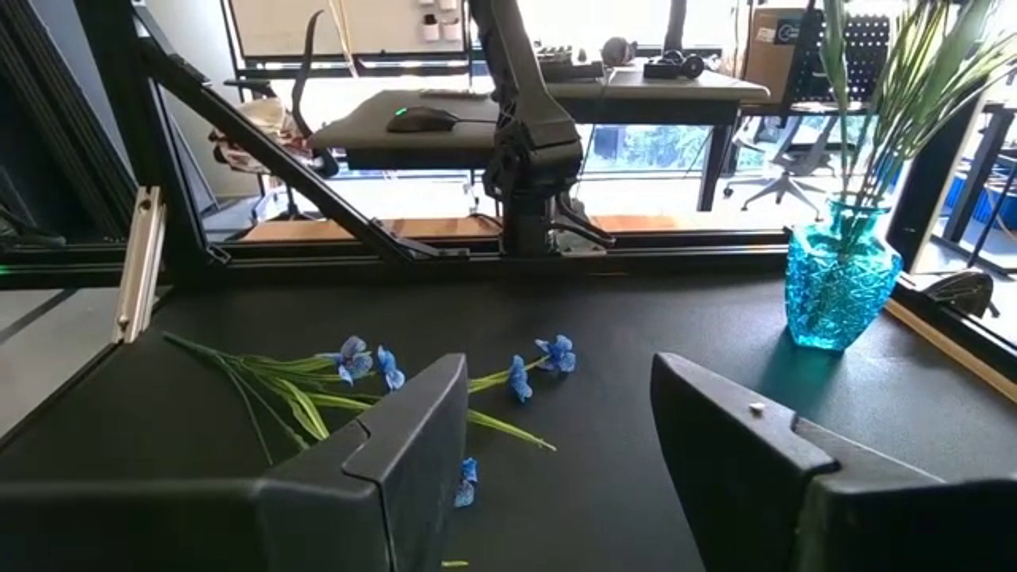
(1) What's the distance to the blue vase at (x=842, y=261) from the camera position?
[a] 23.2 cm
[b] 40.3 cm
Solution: b
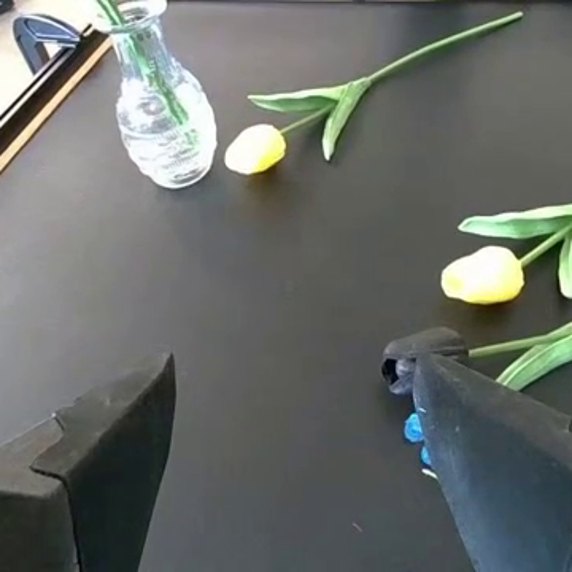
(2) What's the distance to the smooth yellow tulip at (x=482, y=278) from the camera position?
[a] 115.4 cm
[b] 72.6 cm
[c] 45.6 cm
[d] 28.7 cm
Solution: d
